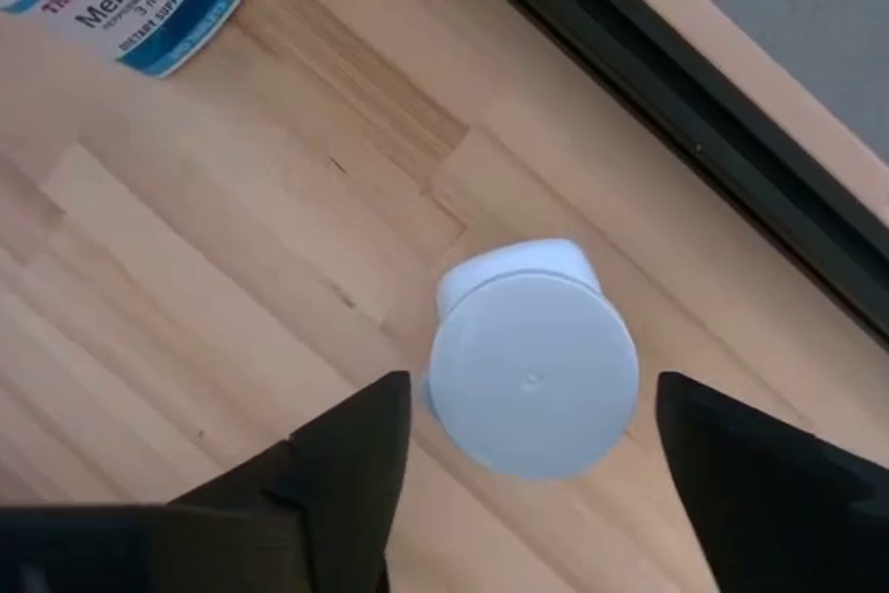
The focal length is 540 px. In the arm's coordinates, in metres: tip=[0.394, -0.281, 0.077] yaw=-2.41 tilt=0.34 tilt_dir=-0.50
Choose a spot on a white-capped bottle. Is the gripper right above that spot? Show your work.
White-capped bottle: at (530, 374)
Spot straight below the gripper: (541, 389)
Gap right in the picture: about -0.002 m
Gap up in the picture: about 0.004 m
Picture right, in the arm's axes = (cos(yaw), sin(yaw)) = (cos(-2.41), sin(-2.41)) = (-0.744, -0.668)
Picture up, in the arm's axes = (-sin(yaw), cos(yaw)) = (0.668, -0.744)
Move = gap right * picture right + gap up * picture up = -0.002 * (-0.744, -0.668) + 0.004 * (0.668, -0.744) = (0.004, -0.002) m
New position = tip + move = (0.394, -0.281) + (0.004, -0.002) = (0.398, -0.283) m
Distance to move = sqrt(0.004^2 + (-0.002)^2) = 0.004 m
Lined up (within 0.02 m)? 0.004 < 0.02, so yes
